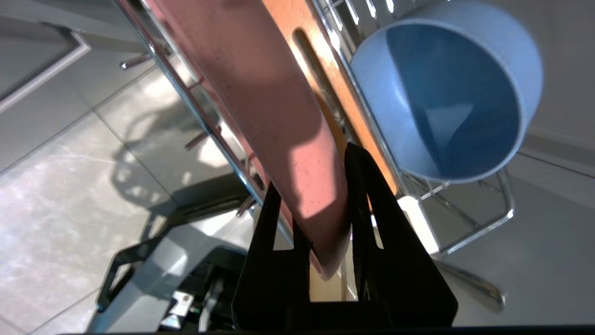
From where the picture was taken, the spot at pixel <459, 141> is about 0.20 metres away.
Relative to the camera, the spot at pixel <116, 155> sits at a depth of 0.74 metres.
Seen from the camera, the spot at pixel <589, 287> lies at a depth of 0.20 metres.
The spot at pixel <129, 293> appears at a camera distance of 0.60 metres.
